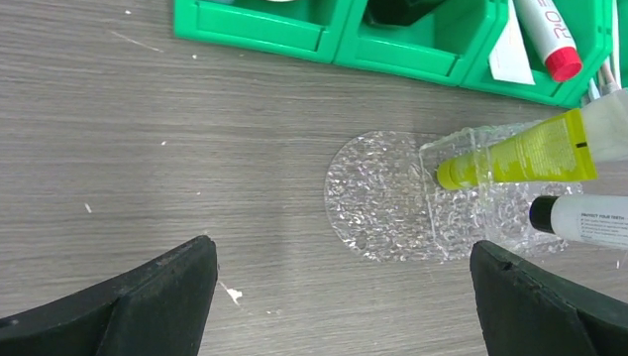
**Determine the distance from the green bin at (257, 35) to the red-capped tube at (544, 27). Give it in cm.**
26.7

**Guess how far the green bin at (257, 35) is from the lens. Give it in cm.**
32.8

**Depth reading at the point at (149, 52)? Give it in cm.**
34.0

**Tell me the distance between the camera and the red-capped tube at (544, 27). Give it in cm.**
38.8

